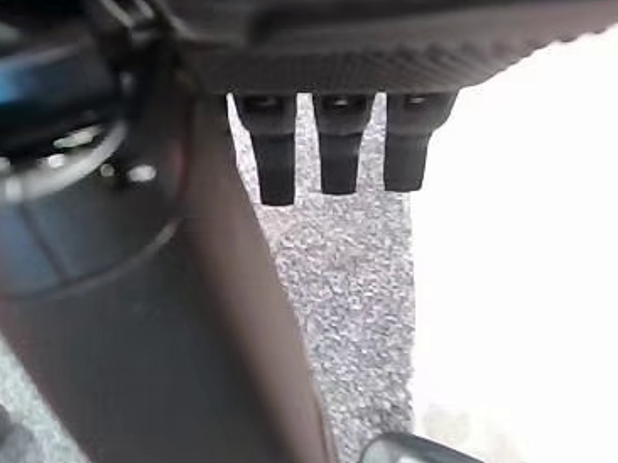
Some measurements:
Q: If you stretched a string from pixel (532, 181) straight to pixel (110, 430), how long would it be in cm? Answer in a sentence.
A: I get 62 cm.
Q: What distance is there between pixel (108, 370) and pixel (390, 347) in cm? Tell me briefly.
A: Around 52 cm, point to point.
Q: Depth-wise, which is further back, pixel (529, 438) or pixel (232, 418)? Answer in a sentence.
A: I'd go with pixel (529, 438).
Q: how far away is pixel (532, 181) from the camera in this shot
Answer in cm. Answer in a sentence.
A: I'd estimate 61 cm.
